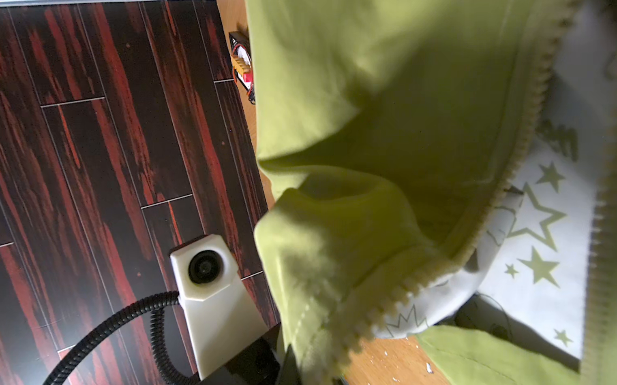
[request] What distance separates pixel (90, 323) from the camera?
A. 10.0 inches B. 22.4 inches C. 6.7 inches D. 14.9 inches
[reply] B
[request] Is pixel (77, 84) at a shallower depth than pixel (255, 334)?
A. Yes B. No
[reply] B
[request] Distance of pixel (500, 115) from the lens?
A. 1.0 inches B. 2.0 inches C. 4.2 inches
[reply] C
